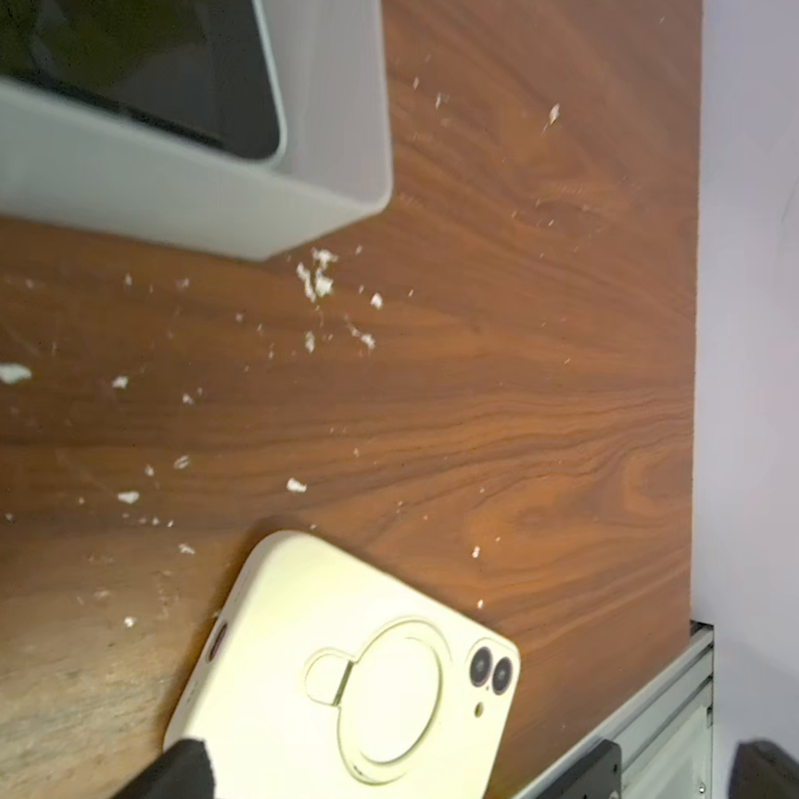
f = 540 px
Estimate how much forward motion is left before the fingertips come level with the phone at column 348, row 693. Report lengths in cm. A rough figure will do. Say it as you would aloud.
Seven centimetres.

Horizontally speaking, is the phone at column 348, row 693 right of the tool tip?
Nope.

